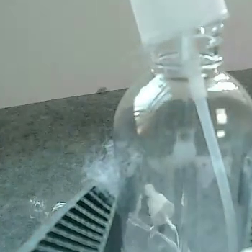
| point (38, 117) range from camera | 43.5cm |
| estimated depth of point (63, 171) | 35.9cm |
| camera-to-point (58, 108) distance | 45.0cm |
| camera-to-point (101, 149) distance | 39.1cm |
